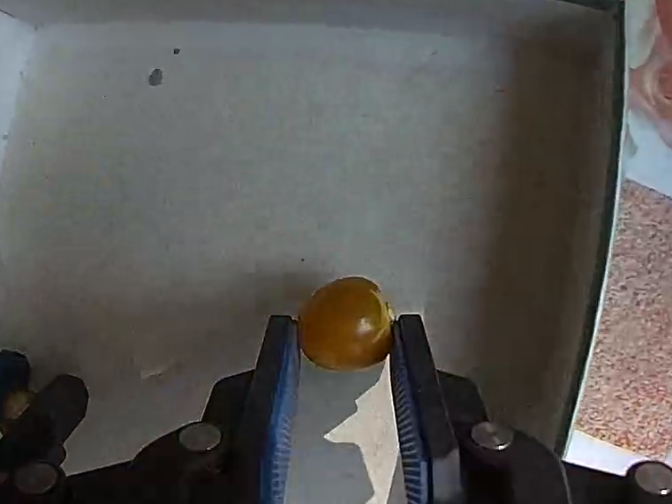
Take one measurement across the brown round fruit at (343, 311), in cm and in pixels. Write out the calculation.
Real size ≈ 2.1 cm
Opposite edges: (341, 279), (348, 369)
Size in the image = √((348 − 341)² + (369 − 279)²) = 90 px
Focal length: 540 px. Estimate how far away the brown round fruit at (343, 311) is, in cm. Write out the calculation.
Depth = focal length × real size / size in the image = 540 × 2.1 / 90 = 12.6 cm
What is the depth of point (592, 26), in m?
0.11
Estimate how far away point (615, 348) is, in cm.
12.3
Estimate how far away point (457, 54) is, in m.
0.14
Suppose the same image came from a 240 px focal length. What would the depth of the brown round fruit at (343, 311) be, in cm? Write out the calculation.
Depth = focal length × real size / size in the image = 240 × 2.1 / 90 = 5.6 cm
